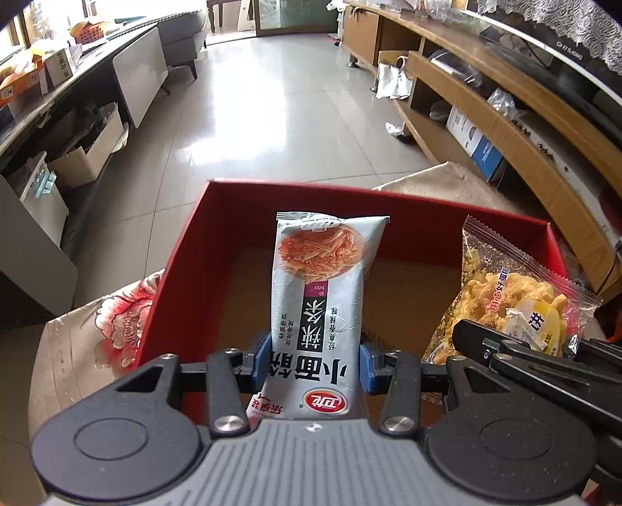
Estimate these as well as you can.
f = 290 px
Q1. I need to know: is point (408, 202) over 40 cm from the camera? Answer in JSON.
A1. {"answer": false}

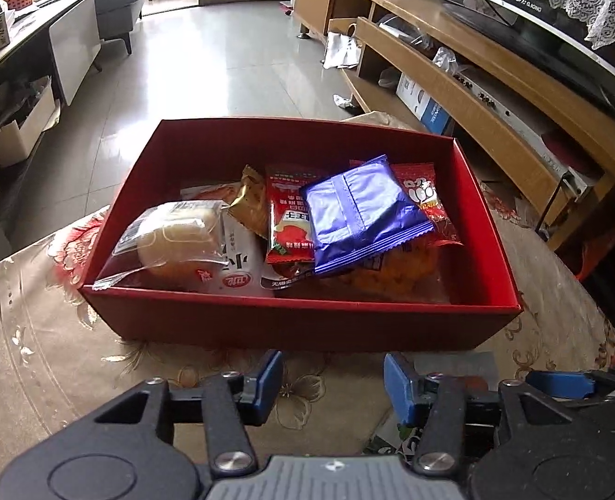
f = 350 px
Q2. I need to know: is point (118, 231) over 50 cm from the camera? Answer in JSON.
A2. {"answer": false}

